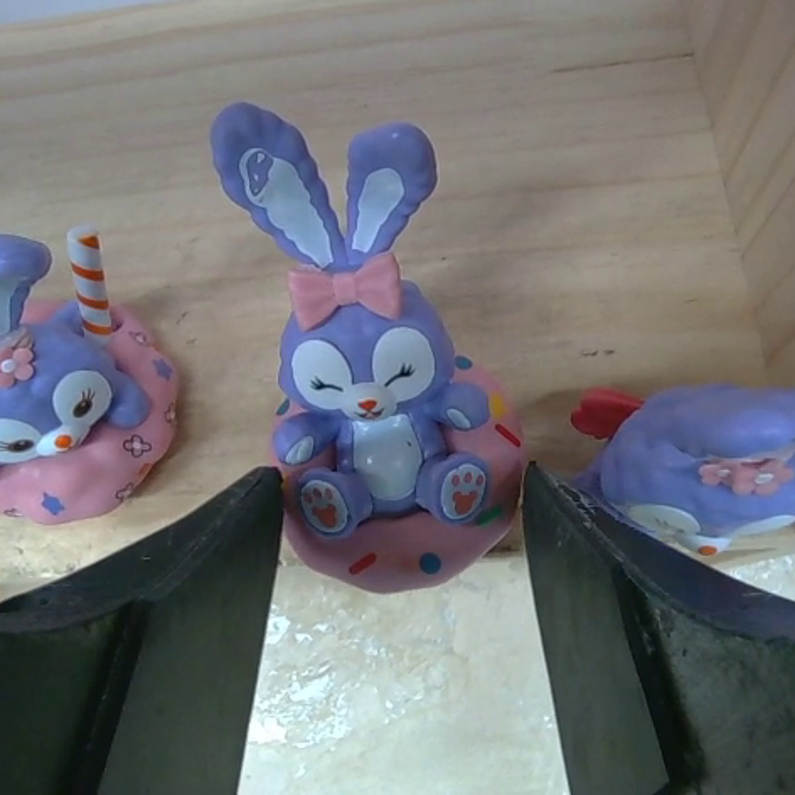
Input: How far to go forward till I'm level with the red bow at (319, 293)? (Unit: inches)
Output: 0.6 in
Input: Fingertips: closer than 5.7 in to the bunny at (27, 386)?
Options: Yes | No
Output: Yes
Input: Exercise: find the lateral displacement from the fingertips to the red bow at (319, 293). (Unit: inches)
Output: 0.6 in left
